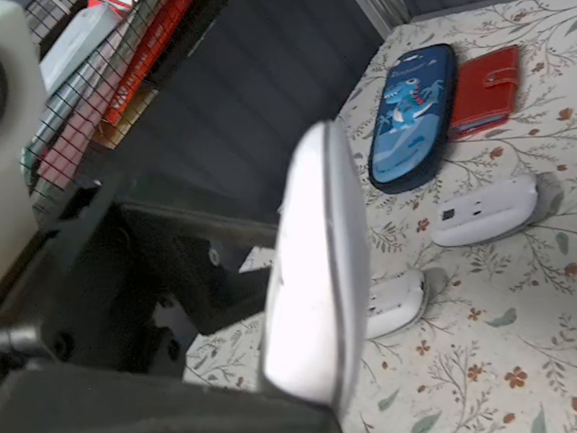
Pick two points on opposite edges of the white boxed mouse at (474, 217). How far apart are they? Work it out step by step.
True size ~ 10.5 cm
Edge pixels: (430, 232), (538, 196)
Apparent size = sqrt((538 - 430)**2 + (232 - 196)**2) = 114 px
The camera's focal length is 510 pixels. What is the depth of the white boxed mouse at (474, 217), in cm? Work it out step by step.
Depth = focal length * true size / apparent size = 510 * 10.5 / 114 = 47.0 cm
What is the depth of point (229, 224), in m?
0.169
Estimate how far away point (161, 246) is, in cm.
17.6
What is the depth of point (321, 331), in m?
0.123
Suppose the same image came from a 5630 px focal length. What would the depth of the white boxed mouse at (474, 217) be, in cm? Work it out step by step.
Depth = focal length * true size / apparent size = 5630 * 10.5 / 114 = 518.6 cm
